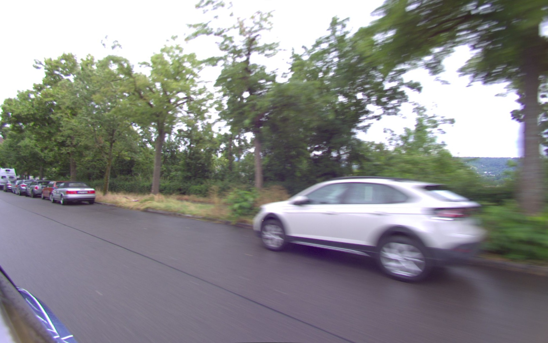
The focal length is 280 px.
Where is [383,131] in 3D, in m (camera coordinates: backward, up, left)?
(-19.12, 2.52, -7.61)

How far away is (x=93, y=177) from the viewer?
32488 mm

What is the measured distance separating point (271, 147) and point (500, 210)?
8.96m

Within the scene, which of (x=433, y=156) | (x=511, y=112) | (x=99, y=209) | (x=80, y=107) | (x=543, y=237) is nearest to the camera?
(x=543, y=237)

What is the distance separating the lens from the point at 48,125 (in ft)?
84.0

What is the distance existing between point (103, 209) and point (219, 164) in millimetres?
11706

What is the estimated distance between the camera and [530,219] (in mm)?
4927

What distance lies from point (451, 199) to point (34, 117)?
28.9m

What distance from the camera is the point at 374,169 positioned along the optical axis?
12233 millimetres

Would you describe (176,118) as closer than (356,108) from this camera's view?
No

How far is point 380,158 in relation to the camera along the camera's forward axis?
12638mm

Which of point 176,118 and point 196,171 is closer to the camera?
point 176,118

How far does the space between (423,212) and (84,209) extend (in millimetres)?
16121

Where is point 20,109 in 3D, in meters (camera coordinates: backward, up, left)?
(-22.51, 4.73, 19.71)

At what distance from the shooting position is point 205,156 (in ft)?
77.2

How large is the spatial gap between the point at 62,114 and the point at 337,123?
2195 centimetres

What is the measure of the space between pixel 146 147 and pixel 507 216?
99.3 feet

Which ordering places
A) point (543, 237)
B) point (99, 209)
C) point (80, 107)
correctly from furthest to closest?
point (80, 107)
point (99, 209)
point (543, 237)

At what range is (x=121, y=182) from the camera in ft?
92.0

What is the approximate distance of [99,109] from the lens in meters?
20.8

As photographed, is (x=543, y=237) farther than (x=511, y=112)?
No

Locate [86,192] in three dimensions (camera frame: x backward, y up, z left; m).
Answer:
(-17.14, -1.28, 11.02)

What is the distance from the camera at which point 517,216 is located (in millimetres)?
4935
